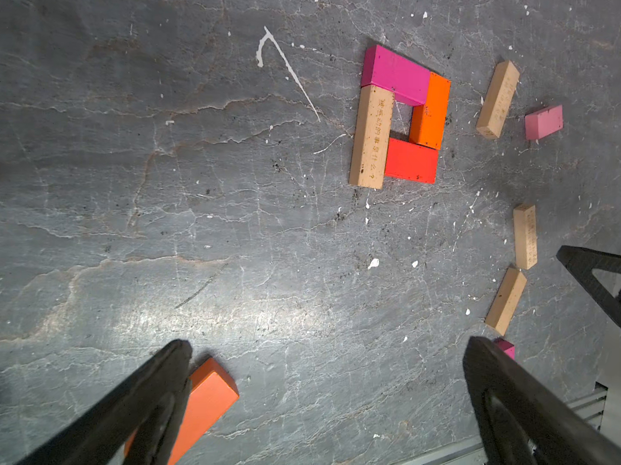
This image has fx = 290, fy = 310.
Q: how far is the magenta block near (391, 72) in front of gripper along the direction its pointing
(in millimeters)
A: 186 mm
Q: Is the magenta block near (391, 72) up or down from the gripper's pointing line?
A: up
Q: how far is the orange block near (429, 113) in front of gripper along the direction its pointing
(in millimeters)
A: 198 mm
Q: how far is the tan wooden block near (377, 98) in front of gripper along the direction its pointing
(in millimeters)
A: 174 mm
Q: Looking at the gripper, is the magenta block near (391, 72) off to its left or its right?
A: right
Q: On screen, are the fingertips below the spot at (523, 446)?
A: no
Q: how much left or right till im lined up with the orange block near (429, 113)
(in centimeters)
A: 8.9 cm to the right
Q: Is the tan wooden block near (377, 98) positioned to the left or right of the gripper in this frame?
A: right
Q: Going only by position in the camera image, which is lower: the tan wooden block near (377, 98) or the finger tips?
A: the finger tips
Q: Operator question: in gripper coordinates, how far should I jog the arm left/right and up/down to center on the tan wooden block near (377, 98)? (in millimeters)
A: 38 mm to the right; 49 mm up
